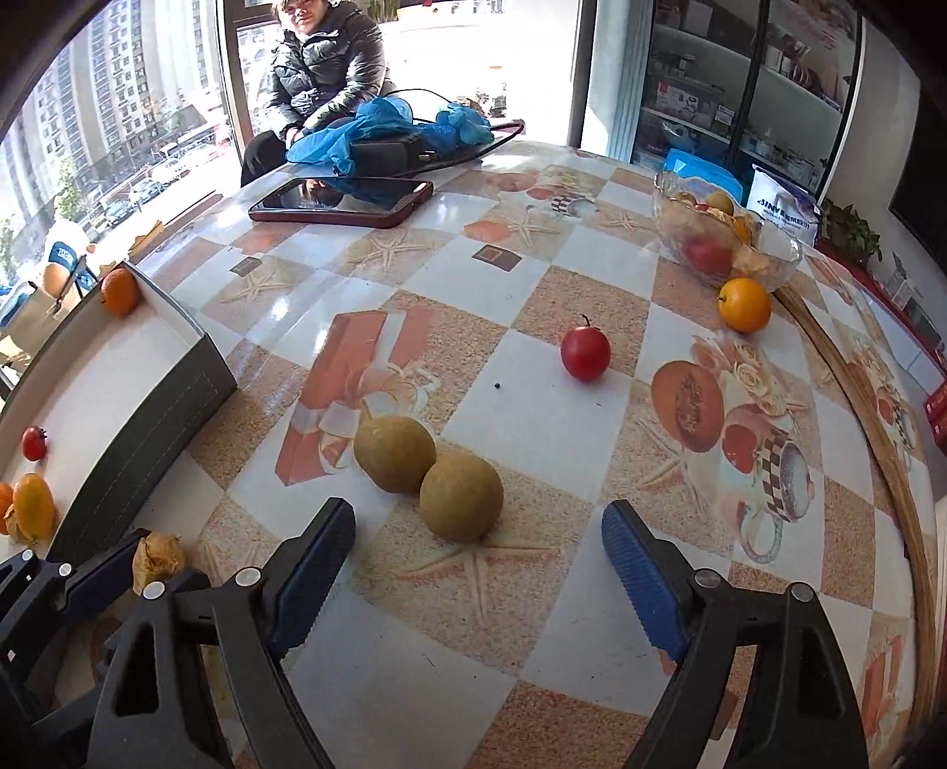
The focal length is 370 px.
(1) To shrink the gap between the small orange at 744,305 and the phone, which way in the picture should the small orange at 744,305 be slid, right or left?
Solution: left
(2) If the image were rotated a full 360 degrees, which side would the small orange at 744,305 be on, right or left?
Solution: right
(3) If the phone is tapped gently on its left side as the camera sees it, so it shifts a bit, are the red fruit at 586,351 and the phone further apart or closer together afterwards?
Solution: closer together
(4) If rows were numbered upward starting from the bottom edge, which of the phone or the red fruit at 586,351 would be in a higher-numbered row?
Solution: the phone
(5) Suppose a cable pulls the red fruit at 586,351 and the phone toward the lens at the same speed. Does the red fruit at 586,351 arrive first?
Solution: yes
